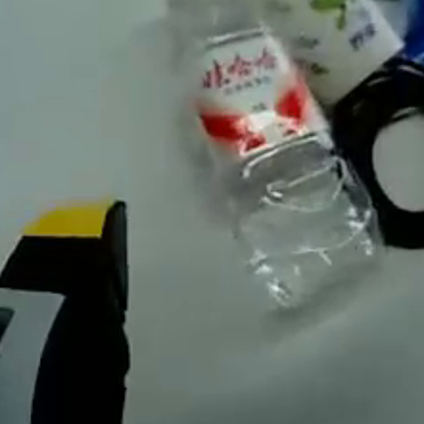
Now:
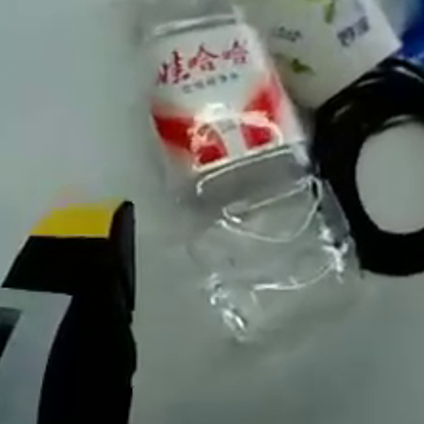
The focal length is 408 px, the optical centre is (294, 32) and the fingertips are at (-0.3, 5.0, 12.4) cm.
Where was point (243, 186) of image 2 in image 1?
[280, 168]
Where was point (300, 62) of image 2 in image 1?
[318, 65]
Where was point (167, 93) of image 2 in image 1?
[212, 95]
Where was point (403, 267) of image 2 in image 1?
[420, 242]
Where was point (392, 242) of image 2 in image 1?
[409, 218]
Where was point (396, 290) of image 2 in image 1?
[415, 259]
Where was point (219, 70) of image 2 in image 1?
[254, 74]
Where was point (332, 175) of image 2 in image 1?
[354, 158]
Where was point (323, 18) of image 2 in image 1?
[335, 26]
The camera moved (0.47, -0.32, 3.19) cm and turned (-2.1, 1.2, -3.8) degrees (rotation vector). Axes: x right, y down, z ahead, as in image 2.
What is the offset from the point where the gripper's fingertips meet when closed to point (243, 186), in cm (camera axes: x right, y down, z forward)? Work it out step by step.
Match in image 1: (280, 168)
Lens distortion: too large to triangulate
Depth by eye ≈ 12.6 cm
Right of the camera ≈ -1.7 cm
Down from the camera ≈ 5.0 cm
Offset = (right, down, depth) − fingertips = (-1.7, 5.0, 12.6) − (-0.3, 5.0, 12.4) = (-1.4, 0.0, 0.2) cm
Would closing now pinch that exact spot? yes
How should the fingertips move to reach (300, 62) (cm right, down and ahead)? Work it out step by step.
Match in image 1: (318, 65)
Lens distortion: small
With the camera's turn undone = (318, 65) rotated by (2.1, -1.2, 3.8) degrees = (308, 51)
Disparity in y = 51 − 62 = -11 px
Pixels from centre = 51 − 32 = 19 px
Depth = (focal length × move down − pixels from centre × move ahead) ÷ disparity = (408 × (-0.32) − 19 × 3.19) ÷ (-11) = (-130.56 − 60.61) ÷ (-11) = -191.17 ÷ (-11) = 17.4 cm
Right of the camera = (x − centre x) × depth ÷ focal length = (300 − 294) × 17.4 ÷ 408 = 0.3 cm
Down from the camera = (y − centre y) × depth ÷ focal length = (62 − 32) × 17.4 ÷ 408 = 1.3 cm
Offset = (right, down, depth) − fingertips = (0.3, 1.3, 17.4) − (-0.3, 5.0, 12.4) = (0.6, -3.7, 5.0) cm
Would closing now pinch that exact spot? no
